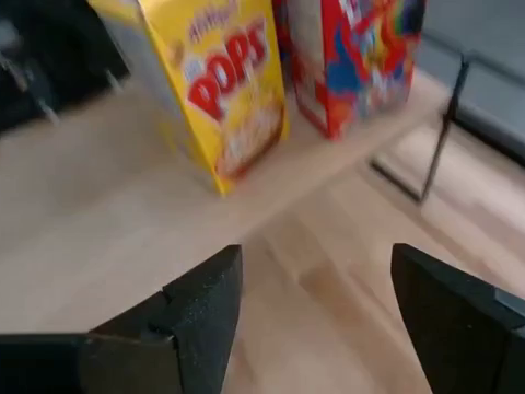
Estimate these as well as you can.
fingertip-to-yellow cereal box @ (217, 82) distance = 4 inches
